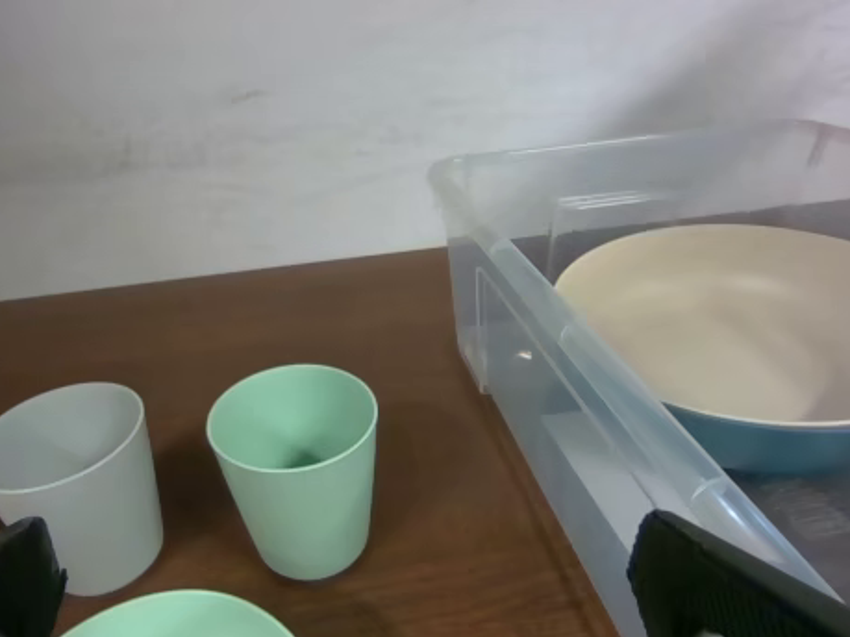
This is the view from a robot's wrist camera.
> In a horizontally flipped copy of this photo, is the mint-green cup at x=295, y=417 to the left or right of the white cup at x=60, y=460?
left
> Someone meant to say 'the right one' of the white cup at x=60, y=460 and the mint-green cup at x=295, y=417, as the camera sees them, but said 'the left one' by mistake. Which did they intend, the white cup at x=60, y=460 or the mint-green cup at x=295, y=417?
the mint-green cup
